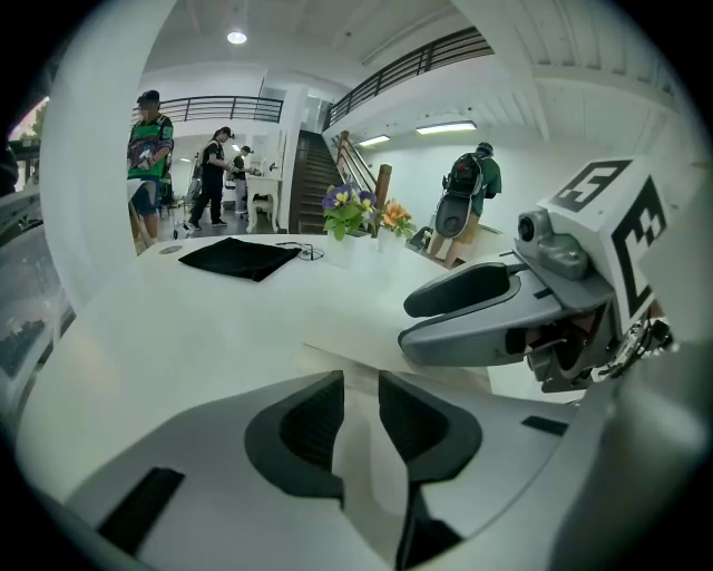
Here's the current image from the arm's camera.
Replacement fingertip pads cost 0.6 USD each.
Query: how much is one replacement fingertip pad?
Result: 0.6 USD
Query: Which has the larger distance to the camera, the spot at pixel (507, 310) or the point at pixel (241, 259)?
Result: the point at pixel (241, 259)
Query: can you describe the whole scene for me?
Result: A fisheye camera looks over a gripper at a white table with a flat black item and potted flowers on it, and a second gripper with black and white markers reaches in from the right. Behind the table is a bright white room with a staircase and railed upper level. Several people are standing around in the background, one wearing a backpack.
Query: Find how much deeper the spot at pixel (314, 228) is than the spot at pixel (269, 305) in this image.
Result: 2298 millimeters
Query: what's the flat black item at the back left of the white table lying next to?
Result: a thin black cable
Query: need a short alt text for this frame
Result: Fisheye wrist view of robot grippers over a white table in a bright room with people in the background.
